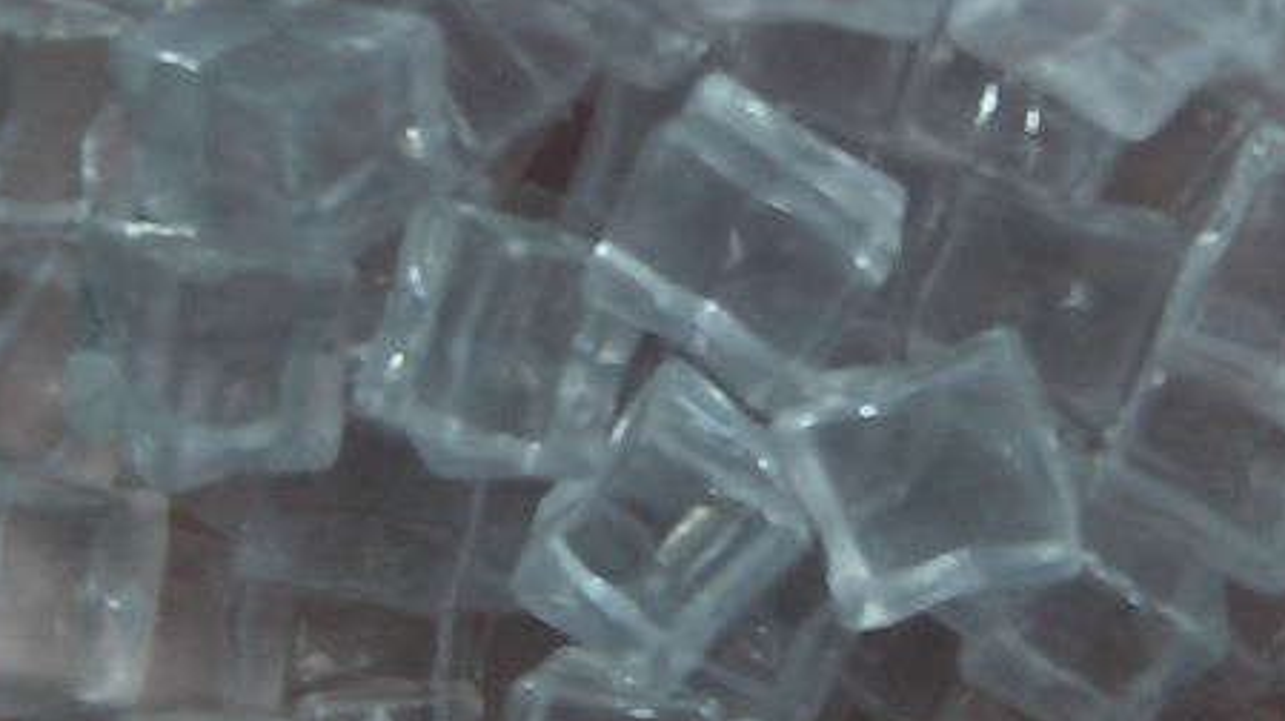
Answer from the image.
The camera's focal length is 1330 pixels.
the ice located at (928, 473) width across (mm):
27
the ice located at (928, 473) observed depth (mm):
140
